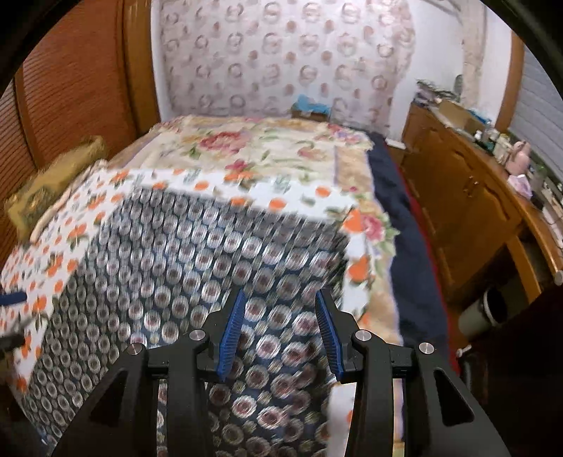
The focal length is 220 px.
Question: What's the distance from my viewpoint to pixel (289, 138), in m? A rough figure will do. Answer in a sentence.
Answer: From the lens, pixel (289, 138) is about 1.00 meters away.

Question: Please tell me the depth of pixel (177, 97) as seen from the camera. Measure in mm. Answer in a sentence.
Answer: In this image, the depth of pixel (177, 97) is roughly 1572 millimeters.

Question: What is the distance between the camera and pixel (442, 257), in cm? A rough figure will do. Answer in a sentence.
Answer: The z-distance from the camera to pixel (442, 257) is 108 centimeters.

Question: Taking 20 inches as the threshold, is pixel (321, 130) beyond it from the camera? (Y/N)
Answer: Y

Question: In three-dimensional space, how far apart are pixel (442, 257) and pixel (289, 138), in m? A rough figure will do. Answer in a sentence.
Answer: distance from pixel (442, 257) to pixel (289, 138) is roughly 1.14 meters

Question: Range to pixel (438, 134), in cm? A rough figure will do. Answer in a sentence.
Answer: The distance from the camera to pixel (438, 134) is 107 centimeters.

